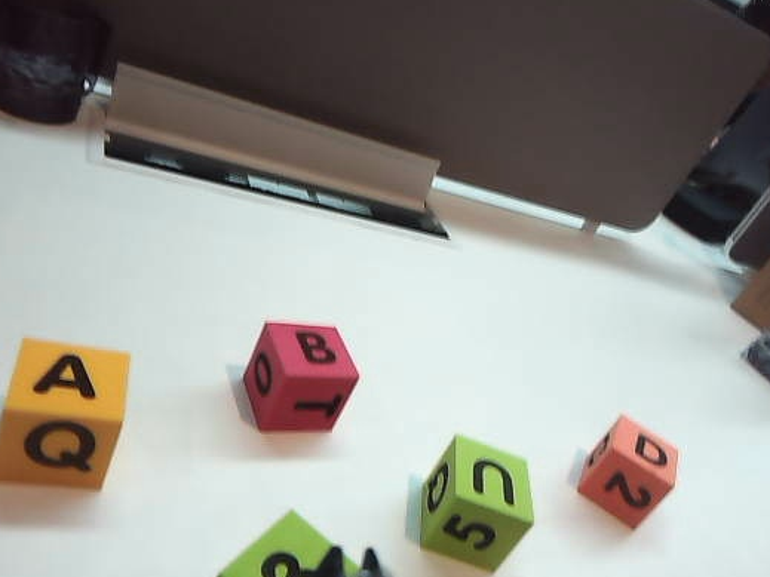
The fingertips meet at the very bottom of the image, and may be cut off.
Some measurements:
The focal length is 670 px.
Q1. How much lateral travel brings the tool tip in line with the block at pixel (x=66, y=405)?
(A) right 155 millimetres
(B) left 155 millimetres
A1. B

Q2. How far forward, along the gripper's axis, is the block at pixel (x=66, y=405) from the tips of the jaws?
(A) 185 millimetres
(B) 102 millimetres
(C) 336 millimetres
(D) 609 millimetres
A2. A

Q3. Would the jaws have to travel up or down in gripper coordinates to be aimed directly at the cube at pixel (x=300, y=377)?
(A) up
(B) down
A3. B

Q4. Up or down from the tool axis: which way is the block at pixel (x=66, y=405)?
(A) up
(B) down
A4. B

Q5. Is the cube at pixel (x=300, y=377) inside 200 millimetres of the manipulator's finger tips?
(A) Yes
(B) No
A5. B

